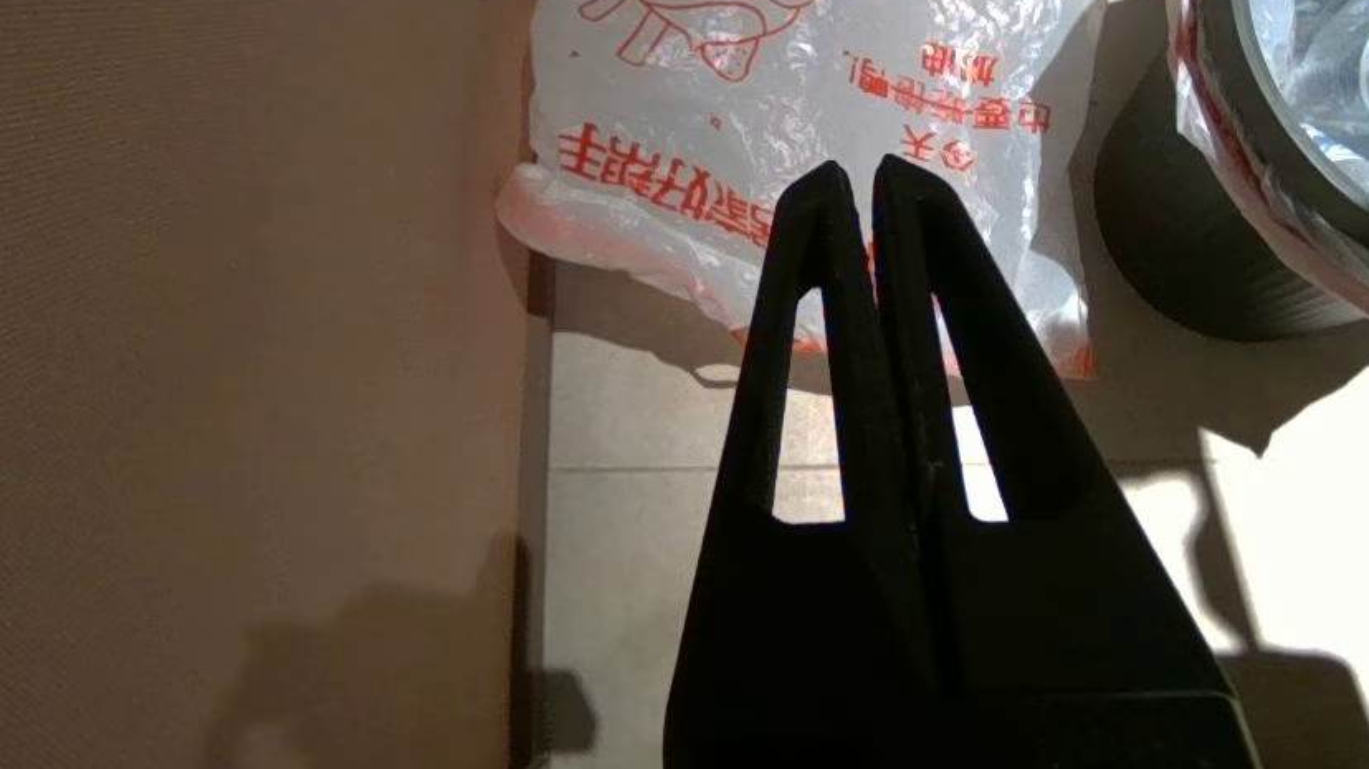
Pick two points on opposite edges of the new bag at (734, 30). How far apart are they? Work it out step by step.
Real size ≈ 36.8 cm
Edge pixels: (537, 7), (1087, 71)
Apparent size = √((1087 − 537)² + (71 − 7)²) = 554 px
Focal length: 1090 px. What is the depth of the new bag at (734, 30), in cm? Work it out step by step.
Depth = focal length × real size ÷ apparent size = 1090 × 36.8 ÷ 554 = 72.4 cm
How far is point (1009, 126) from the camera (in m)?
0.712
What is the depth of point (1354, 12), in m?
0.608
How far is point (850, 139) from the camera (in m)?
0.678
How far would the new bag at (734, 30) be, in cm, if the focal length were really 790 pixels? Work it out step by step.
Depth = focal length × real size ÷ apparent size = 790 × 36.8 ÷ 554 = 52.5 cm
